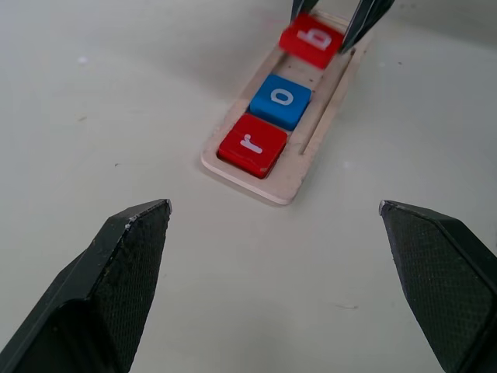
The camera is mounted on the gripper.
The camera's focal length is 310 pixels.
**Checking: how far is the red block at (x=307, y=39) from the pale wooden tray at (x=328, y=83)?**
4.4 cm

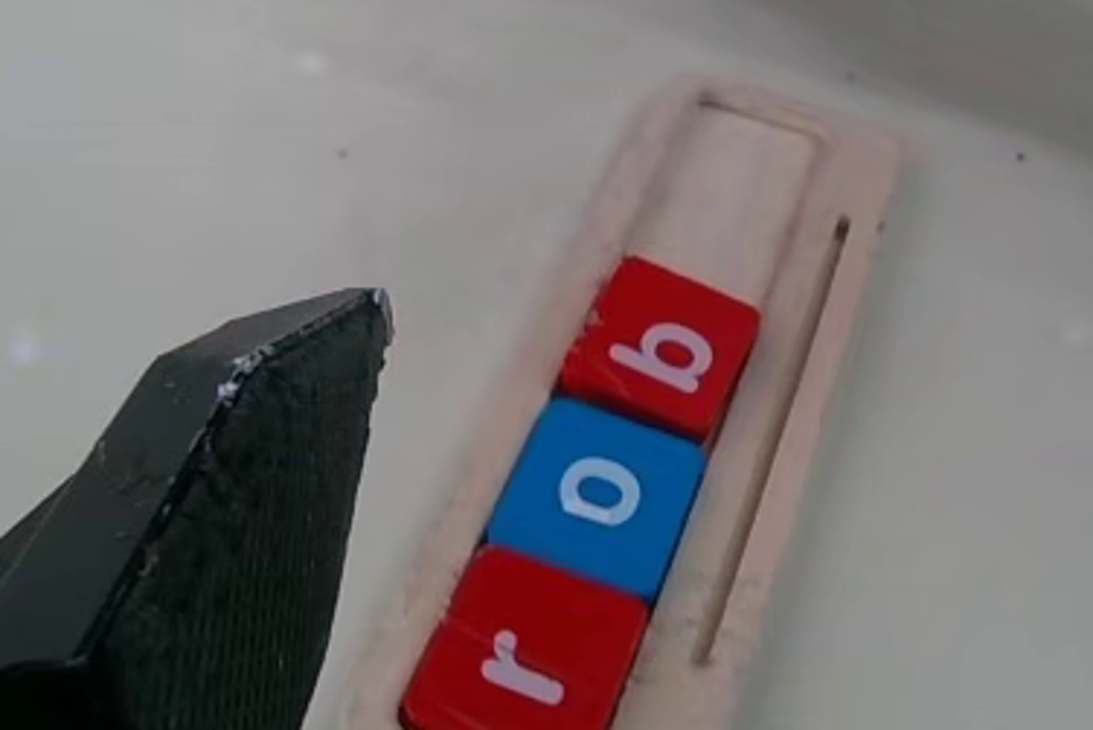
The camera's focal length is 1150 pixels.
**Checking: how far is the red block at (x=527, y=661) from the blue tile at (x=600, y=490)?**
3.2 cm

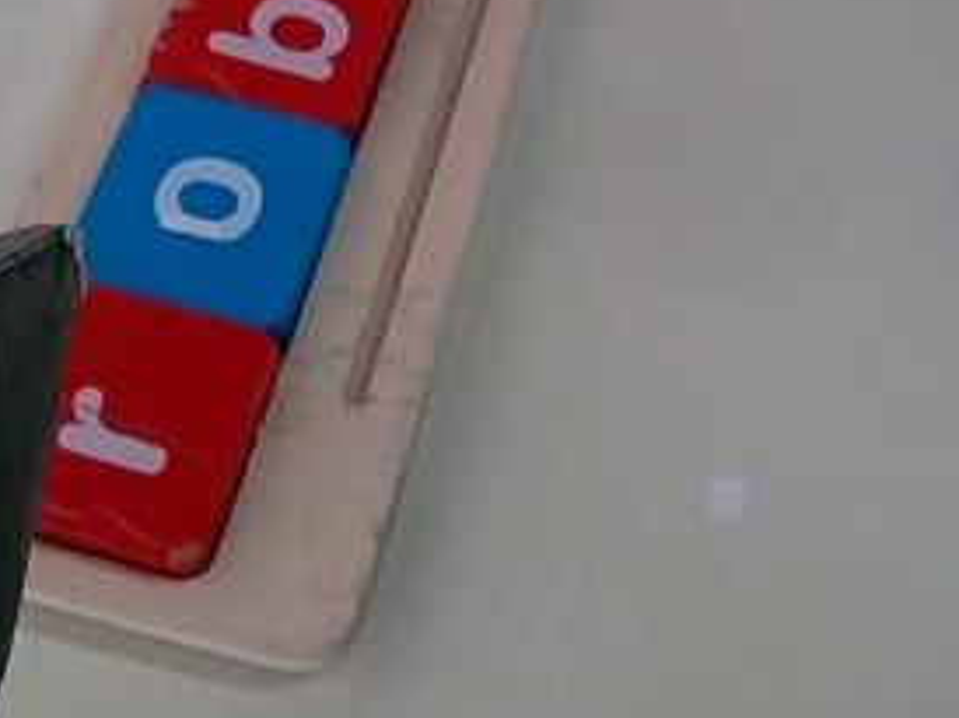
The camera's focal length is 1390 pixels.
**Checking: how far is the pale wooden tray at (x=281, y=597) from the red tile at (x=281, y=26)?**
7.9 cm

